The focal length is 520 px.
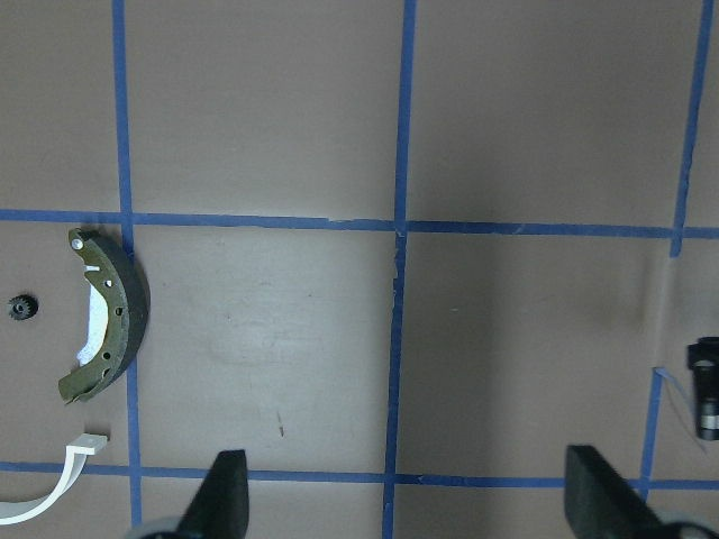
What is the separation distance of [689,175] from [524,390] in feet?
0.77

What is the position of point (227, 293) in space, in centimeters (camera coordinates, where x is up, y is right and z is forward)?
(-2.0, -12.0, 46.5)

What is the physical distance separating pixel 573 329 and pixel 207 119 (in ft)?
1.21

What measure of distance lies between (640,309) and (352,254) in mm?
262

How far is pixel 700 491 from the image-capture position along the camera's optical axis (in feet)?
1.61

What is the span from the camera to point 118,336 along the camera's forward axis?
0.45 metres

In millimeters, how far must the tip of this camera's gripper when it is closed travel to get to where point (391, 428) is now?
335

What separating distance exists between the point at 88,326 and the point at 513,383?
0.39 m

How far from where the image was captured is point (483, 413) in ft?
1.58

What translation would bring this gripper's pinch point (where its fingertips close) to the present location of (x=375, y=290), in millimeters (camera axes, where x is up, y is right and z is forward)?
(41, -1, 303)

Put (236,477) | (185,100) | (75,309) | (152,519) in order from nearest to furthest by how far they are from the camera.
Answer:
(236,477) → (185,100) → (75,309) → (152,519)

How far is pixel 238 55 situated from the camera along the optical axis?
433 mm

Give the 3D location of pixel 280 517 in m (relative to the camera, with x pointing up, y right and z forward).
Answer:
(-0.235, -0.079, 0.498)

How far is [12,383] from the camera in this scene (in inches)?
18.85

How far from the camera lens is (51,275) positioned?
463 millimetres

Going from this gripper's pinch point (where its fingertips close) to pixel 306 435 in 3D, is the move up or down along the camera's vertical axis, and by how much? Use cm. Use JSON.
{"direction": "down", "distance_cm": 9.5}

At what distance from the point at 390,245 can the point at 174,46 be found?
0.24 metres

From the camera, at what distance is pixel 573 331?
46.9cm

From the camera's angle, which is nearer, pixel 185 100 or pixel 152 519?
pixel 185 100

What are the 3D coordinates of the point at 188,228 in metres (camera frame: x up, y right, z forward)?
(0.038, -0.152, 0.456)

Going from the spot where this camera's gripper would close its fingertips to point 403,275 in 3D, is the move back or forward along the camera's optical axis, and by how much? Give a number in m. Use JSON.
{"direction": "forward", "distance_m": 0.301}

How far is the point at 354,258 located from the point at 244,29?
0.692 feet

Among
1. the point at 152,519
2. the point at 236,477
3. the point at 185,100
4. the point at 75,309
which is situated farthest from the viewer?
the point at 152,519

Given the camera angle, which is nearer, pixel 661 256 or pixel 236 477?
pixel 236 477

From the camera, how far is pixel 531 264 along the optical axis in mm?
459

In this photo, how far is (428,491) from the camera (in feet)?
1.62
